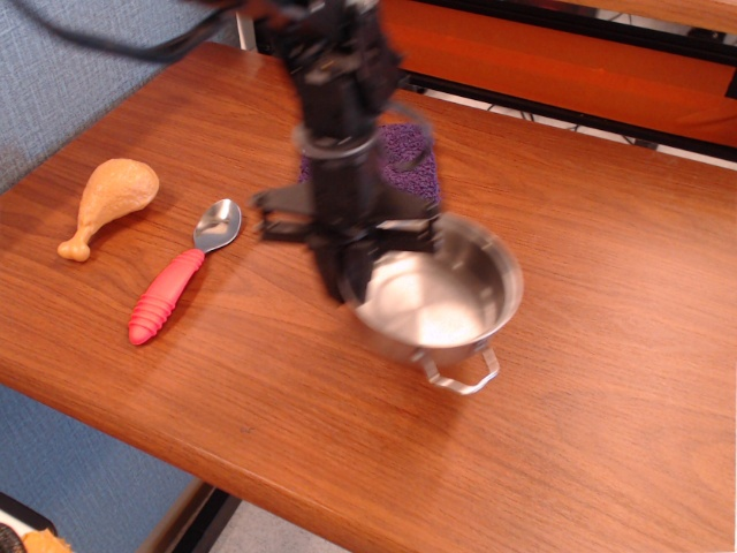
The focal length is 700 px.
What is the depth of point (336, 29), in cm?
27.5
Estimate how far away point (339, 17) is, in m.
0.272
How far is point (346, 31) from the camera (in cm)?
28.3
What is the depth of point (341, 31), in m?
0.279
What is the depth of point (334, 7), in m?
0.266
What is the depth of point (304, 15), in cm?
24.9
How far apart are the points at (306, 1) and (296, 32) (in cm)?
3.7
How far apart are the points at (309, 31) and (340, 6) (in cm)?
1.8
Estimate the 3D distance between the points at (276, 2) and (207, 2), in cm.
3.3
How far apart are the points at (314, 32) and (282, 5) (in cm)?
3.6
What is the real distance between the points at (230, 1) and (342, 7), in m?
0.064
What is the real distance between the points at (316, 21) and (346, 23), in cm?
2.4
